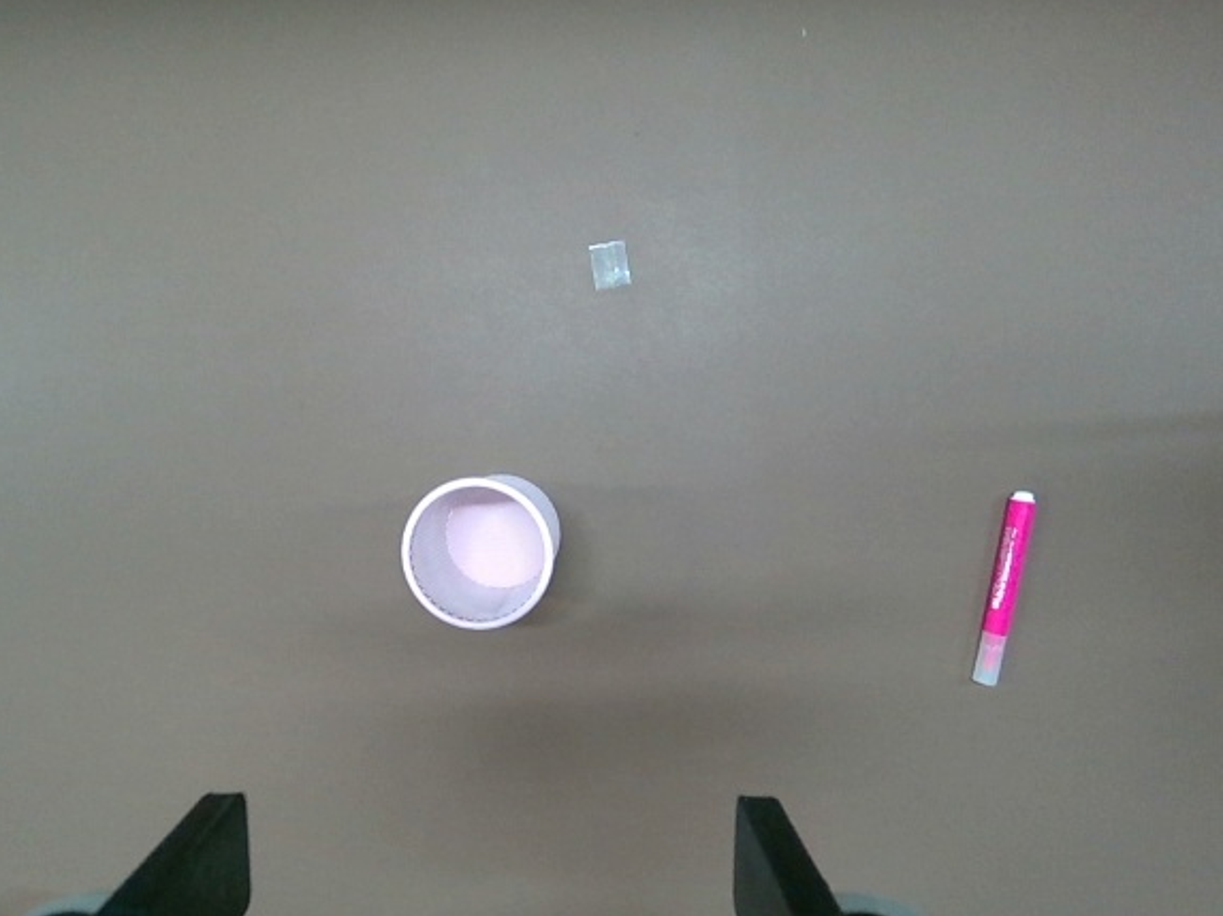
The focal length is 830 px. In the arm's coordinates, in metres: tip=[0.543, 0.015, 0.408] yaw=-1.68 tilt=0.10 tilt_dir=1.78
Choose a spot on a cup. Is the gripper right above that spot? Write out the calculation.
Cup: pixel (481, 537)
Where the gripper would land: (590, 520)
Error right in the picture: about -0.075 m
Error up in the picture: about -0.010 m
Picture right, in the arm's axes = (cos(yaw), sin(yaw)) = (cos(-1.68), sin(-1.68)) = (-0.109, -0.994)
Picture up, in the arm's axes = (-sin(yaw), cos(yaw)) = (0.994, -0.109)
Move = error right * picture right + error up * picture up = -0.075 * (-0.109, -0.994) + (-0.010) * (0.994, -0.109) = (-0.002, 0.076) m
Target = tip + move = (0.543, 0.015) + (-0.002, 0.076) = (0.541, 0.091) m
Length of the move = sqrt((-0.002)^2 + 0.076^2) = 0.076 m
Lined up (within 0.02 m)? 0.076 >= 0.02, so no
